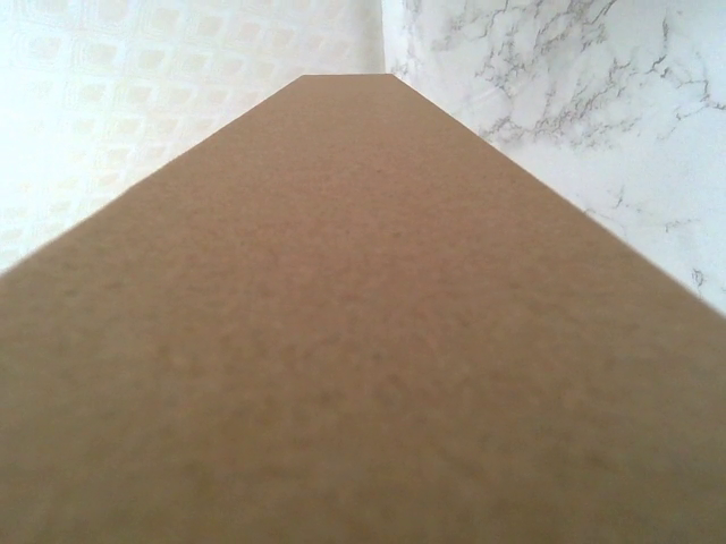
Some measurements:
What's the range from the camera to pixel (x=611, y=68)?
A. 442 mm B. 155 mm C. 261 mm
C

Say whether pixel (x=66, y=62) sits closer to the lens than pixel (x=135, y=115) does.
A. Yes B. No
A

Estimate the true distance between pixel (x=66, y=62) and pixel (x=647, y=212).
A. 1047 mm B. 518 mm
B

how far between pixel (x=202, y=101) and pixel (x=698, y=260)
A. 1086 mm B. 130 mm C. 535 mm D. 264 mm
C

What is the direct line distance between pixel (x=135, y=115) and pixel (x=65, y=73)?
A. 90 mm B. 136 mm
A

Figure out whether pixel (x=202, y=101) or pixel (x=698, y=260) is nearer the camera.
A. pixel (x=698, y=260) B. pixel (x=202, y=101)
A

